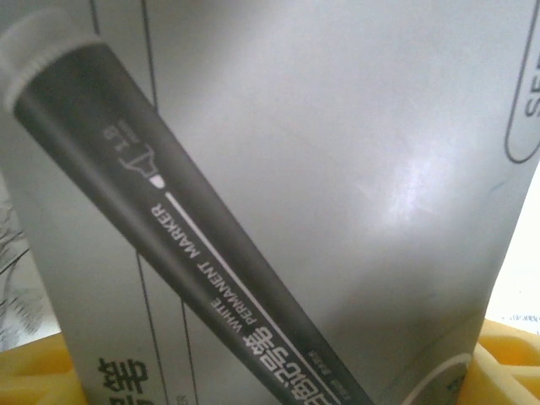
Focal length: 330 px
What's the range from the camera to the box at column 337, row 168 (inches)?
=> Approximately 2.0 in.
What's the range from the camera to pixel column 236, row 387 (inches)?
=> Approximately 2.5 in.
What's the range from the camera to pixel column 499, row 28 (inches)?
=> Approximately 1.7 in.
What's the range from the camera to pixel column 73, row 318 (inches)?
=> Approximately 2.3 in.
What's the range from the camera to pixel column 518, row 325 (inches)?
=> Approximately 5.2 in.
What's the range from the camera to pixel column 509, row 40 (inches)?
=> Approximately 1.7 in.
